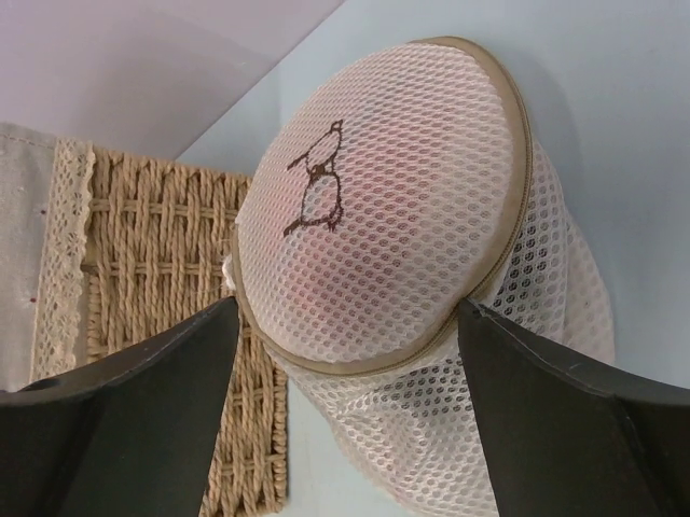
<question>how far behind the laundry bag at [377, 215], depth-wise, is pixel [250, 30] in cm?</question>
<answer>17.0 cm</answer>
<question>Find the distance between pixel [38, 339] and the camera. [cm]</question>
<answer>21.8 cm</answer>
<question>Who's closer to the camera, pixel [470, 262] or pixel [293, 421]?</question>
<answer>pixel [470, 262]</answer>
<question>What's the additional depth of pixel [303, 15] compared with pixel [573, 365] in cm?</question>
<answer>22.4 cm</answer>
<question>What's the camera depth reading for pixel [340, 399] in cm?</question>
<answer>17.5 cm</answer>
